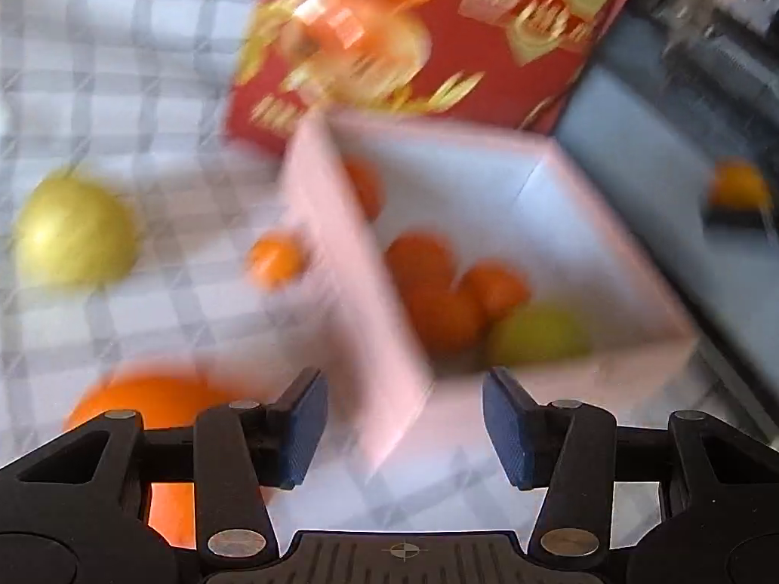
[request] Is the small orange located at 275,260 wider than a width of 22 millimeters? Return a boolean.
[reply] true
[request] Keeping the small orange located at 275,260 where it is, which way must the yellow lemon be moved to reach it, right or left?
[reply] right
